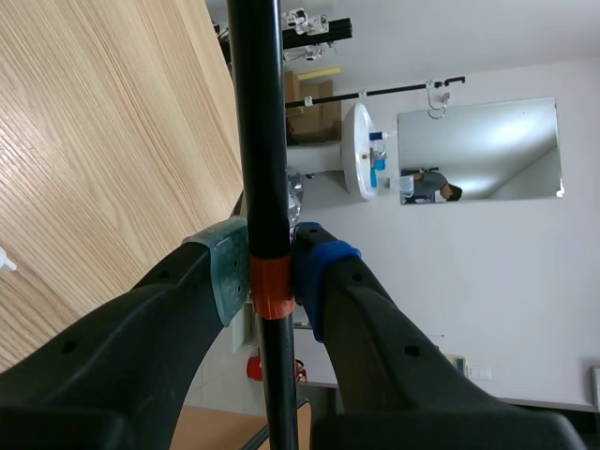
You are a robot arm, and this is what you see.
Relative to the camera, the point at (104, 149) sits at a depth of 321 millimeters.
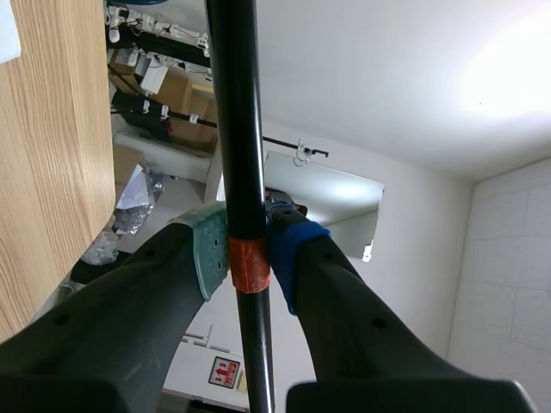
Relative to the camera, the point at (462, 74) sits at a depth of 1495 millimeters.
